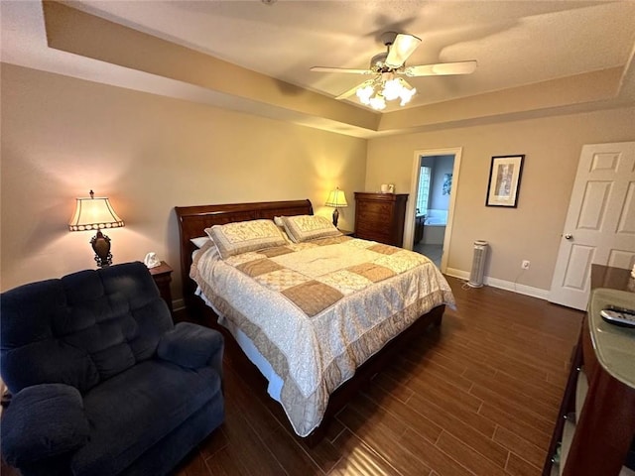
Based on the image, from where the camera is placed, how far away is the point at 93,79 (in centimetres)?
224

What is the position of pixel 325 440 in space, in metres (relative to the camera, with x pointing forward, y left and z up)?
(1.57, -0.05, -1.23)

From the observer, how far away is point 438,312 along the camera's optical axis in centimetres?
271

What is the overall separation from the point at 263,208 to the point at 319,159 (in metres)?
1.40

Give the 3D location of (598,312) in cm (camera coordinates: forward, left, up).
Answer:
(111, -120, -32)

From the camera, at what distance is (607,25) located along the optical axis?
5.98 ft

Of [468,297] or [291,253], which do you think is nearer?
[291,253]

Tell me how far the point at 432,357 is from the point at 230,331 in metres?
1.78

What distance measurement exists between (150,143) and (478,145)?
169 inches

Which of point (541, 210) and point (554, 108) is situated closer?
point (554, 108)

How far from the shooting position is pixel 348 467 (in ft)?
4.67

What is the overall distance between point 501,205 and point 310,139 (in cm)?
302

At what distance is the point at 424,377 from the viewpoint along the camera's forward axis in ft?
6.87

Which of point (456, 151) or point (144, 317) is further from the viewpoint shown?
point (456, 151)

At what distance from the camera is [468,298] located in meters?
3.56

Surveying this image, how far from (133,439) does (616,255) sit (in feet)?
15.4

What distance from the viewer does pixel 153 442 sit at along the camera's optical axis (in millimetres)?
1188

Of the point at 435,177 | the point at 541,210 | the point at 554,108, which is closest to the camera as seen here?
the point at 554,108

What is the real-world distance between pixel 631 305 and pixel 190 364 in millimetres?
2277

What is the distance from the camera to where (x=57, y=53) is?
1.79 meters

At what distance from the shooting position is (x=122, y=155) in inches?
97.4

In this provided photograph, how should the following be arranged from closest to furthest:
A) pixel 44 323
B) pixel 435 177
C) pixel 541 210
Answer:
1. pixel 44 323
2. pixel 541 210
3. pixel 435 177

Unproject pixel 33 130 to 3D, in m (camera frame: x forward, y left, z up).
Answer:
(2.04, 2.23, 0.84)
